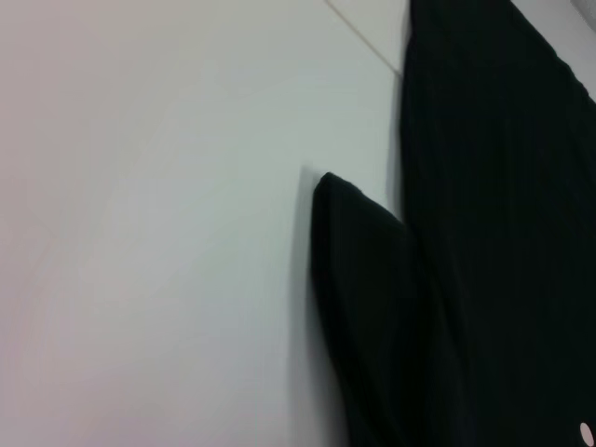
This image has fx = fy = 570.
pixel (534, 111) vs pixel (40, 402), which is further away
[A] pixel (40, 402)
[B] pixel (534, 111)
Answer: B
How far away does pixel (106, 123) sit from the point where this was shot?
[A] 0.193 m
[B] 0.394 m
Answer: A
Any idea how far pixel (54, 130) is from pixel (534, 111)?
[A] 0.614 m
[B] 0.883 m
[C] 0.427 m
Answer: C
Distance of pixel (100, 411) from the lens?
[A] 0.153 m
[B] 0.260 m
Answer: A
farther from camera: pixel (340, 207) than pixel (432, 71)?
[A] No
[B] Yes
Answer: A
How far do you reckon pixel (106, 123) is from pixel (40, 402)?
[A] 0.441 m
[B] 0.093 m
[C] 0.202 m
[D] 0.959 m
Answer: B
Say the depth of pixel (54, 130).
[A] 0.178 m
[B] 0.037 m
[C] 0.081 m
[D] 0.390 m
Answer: A
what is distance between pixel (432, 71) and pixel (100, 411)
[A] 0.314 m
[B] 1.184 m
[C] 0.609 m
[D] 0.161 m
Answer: A
